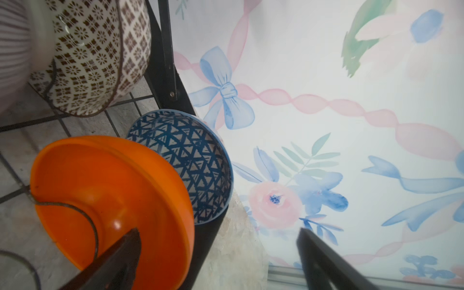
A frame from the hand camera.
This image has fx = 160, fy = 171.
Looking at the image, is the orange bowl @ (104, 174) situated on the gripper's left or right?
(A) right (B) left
B

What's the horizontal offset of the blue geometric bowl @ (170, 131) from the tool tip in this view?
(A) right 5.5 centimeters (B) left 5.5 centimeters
B

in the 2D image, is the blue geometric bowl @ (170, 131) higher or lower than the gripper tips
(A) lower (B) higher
B

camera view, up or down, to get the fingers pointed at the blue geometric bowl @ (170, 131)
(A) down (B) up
B

